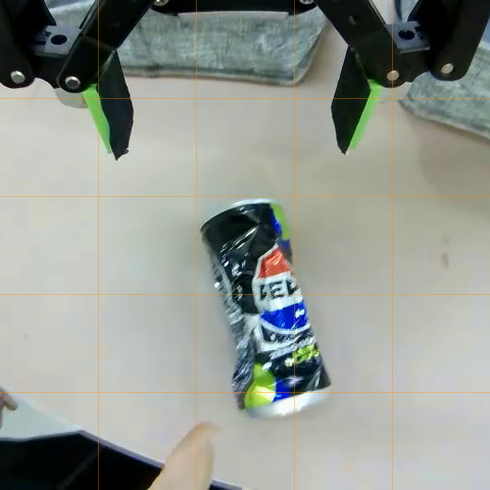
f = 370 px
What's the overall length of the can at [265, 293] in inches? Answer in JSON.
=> {"result_in": 4}
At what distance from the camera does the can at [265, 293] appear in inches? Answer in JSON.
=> {"result_in": 7}
